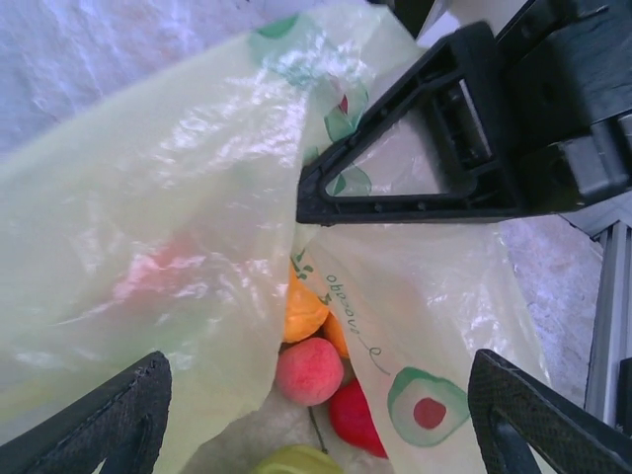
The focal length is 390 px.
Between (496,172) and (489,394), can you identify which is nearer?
(489,394)

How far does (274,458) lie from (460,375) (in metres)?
0.115

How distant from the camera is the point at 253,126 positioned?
11.4 cm

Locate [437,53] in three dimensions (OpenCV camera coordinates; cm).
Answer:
(4.1, -6.1, 12.7)

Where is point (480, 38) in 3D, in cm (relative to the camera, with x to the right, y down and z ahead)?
(5.4, -6.6, 12.6)

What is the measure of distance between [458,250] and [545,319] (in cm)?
28.7

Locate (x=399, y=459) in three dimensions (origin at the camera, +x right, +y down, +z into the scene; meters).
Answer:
(0.037, 0.096, 0.167)

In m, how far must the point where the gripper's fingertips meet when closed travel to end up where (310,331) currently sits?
0.152

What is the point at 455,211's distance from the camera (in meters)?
0.132

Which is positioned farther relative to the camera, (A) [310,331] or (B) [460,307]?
(A) [310,331]

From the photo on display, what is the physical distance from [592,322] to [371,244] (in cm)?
35.6

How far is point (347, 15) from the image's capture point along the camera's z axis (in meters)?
0.121

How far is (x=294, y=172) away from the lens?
0.395 ft

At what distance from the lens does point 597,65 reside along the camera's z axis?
0.330ft

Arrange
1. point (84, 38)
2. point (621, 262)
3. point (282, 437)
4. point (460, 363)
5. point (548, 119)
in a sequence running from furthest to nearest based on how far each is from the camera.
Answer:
1. point (621, 262)
2. point (84, 38)
3. point (282, 437)
4. point (460, 363)
5. point (548, 119)

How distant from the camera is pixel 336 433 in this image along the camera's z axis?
0.251 meters

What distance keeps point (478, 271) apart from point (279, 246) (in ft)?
0.238

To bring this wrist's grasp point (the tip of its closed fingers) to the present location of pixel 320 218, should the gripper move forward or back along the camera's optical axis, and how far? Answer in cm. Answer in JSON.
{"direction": "forward", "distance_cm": 4.7}

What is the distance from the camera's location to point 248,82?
113mm

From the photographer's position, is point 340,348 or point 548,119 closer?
point 548,119

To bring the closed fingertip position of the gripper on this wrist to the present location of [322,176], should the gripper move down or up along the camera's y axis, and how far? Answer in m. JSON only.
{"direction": "up", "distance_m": 0.056}

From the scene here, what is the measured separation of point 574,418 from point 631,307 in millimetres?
460

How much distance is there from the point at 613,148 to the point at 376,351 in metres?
0.111

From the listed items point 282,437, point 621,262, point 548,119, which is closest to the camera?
point 548,119

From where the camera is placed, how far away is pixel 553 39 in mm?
103

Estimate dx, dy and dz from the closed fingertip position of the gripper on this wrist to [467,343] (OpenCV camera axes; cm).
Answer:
(5.2, 0.4, 4.0)

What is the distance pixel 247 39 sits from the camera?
111 millimetres
